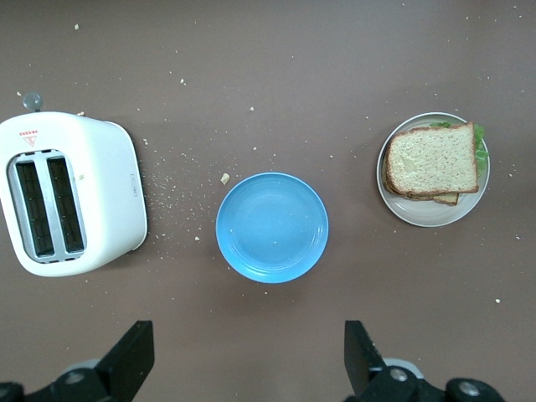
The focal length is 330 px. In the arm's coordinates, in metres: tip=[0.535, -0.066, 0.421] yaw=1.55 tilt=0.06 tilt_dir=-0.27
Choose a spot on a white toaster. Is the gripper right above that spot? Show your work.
White toaster: pixel (71, 194)
Where the gripper would land: (268, 206)
Error right in the image: about -0.270 m
Error up in the image: about 0.040 m
Image right, in the arm's axes = (cos(yaw), sin(yaw)) = (cos(1.55), sin(1.55)) = (0.021, 1.000)
Image up, in the arm's axes = (-sin(yaw), cos(yaw)) = (-1.000, 0.021)
Move = error right * image right + error up * image up = -0.270 * (0.021, 1.000) + 0.040 * (-1.000, 0.021) = (-0.046, -0.269) m
Target = tip + move = (0.535, -0.066) + (-0.046, -0.269) = (0.489, -0.335) m
Distance to move = sqrt((-0.046)^2 + (-0.269)^2) = 0.273 m
Lined up (within 0.02 m)? 0.273 >= 0.02, so no
